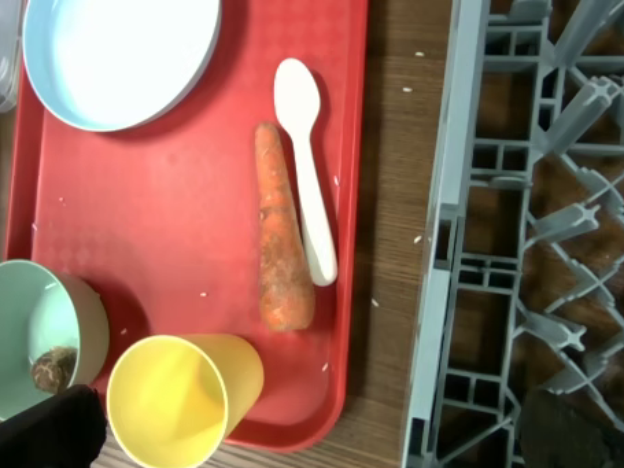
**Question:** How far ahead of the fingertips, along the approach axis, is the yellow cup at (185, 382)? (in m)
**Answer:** approx. 0.167 meters

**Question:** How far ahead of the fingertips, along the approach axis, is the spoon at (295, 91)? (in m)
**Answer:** approx. 0.256 meters

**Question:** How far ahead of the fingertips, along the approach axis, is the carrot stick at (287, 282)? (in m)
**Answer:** approx. 0.173 meters

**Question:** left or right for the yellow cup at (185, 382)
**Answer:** left

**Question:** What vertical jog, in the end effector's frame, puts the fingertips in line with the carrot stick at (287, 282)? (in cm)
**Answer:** 6.6 centimeters down

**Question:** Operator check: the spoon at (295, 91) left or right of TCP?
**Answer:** left

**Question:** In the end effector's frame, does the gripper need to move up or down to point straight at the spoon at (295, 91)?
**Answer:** up

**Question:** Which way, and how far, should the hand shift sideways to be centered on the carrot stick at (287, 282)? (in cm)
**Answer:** 1.4 centimeters to the left

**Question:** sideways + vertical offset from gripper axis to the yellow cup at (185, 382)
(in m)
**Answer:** 0.086 meters to the left / 0.141 meters down

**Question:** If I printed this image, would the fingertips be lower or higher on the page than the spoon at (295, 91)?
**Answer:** lower

